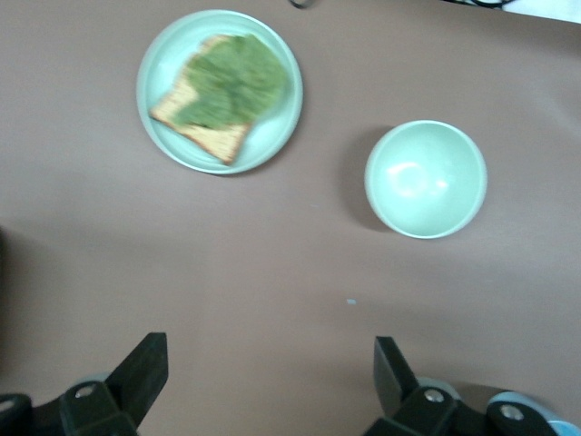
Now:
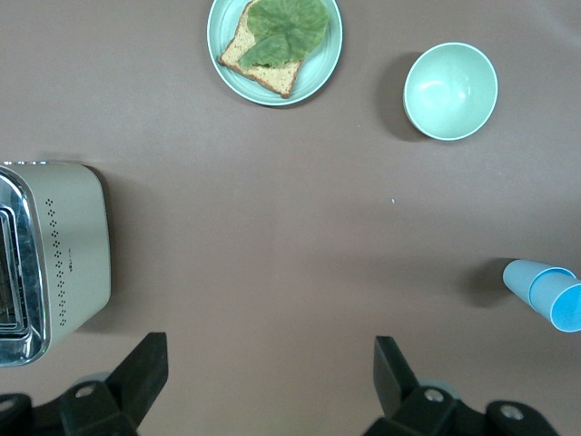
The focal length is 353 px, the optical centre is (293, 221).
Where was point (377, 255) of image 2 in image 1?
[326, 367]
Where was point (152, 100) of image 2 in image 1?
[72, 151]
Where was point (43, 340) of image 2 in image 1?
out of view
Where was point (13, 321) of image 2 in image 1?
out of view
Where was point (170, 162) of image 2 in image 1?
[83, 225]
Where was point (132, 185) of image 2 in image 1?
[35, 249]
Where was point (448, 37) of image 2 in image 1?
[427, 114]
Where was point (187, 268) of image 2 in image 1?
[89, 357]
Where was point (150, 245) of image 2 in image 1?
[46, 324]
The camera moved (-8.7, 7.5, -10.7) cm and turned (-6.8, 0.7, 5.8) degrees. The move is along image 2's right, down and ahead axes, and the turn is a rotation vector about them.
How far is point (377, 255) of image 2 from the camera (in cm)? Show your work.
Same point in image 1: (326, 367)
Lens distortion: small
Corrected for the turn = (326, 367) rotated by (6.8, -0.7, -5.8) degrees = (332, 316)
Parallax in y = 316 - 255 = 61 px
Pixels from centre = 316 - 221 = 95 px
Depth = (focal length * move down - pixels from centre * move ahead) / parallax = (353 * 7.5 - 95 * (-10.7)) / 61 = (2647.5 - (-1016.5)) / 61 = 3664 / 61 = 60.1 cm
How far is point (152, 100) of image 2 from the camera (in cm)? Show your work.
Same point in image 1: (72, 151)
Lens distortion: small
Corrected for the turn = (72, 151) rotated by (6.8, -0.7, -5.8) degrees = (51, 130)
Parallax in x = 51 - 152 = -101 px
Pixels from centre = 51 - 293 = -242 px
Depth = (focal length * move right - pixels from centre * move ahead) / parallax = (353 * (-8.7) - (-242) * (-10.7)) / (-101) = (-3071.1 - 2589.4) / (-101) = -5660.5 / (-101) = 56.0 cm
